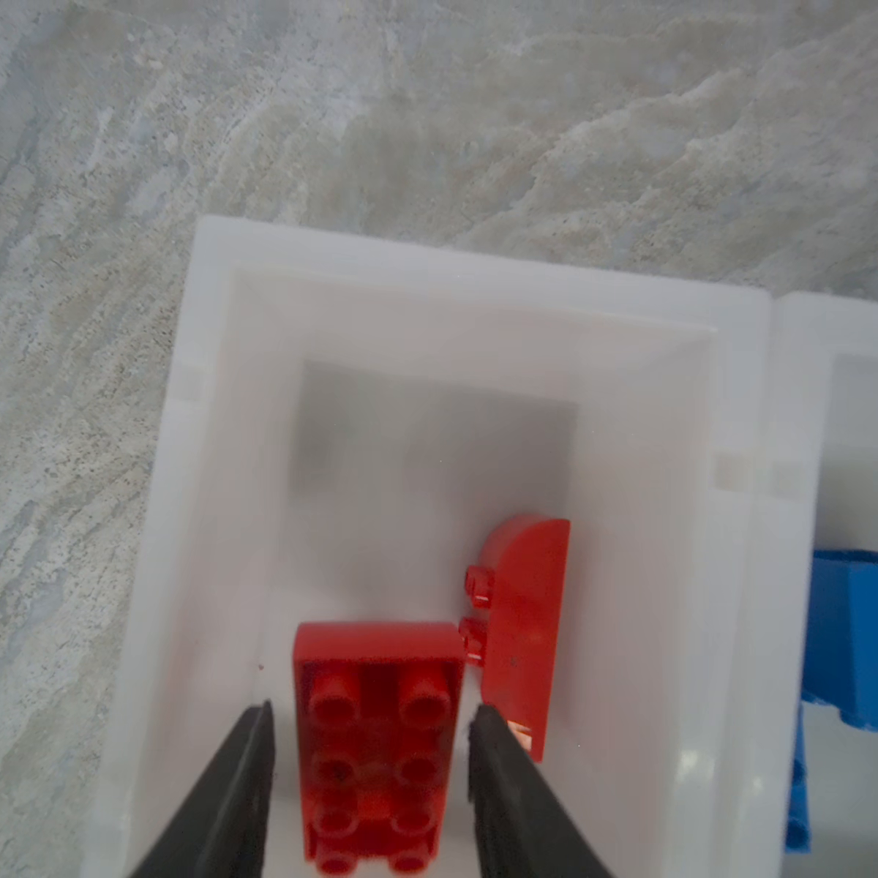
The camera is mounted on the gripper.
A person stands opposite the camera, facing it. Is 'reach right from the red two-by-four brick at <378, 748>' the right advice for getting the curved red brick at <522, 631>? no
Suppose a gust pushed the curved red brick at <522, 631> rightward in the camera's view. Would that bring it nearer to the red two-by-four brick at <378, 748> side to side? no
